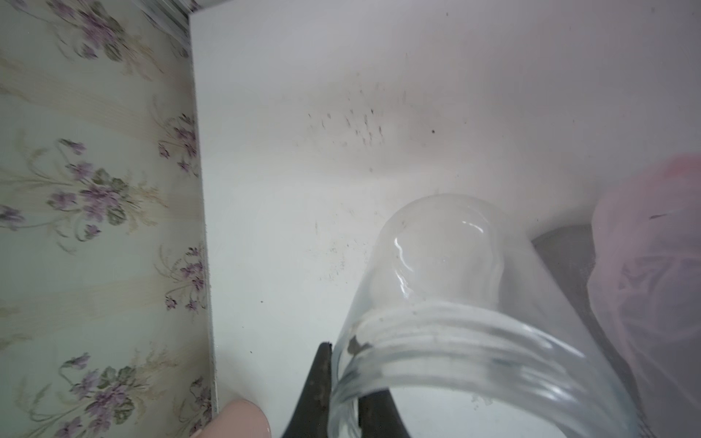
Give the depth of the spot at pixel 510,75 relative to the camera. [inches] 12.4 inches.
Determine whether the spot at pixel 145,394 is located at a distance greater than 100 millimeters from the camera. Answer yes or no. Yes.
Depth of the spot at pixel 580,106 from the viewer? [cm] 29.5 centimeters.
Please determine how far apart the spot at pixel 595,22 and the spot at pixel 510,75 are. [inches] 4.2 inches.
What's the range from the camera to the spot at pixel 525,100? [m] 0.309 meters.
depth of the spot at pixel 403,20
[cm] 34.8 centimeters.
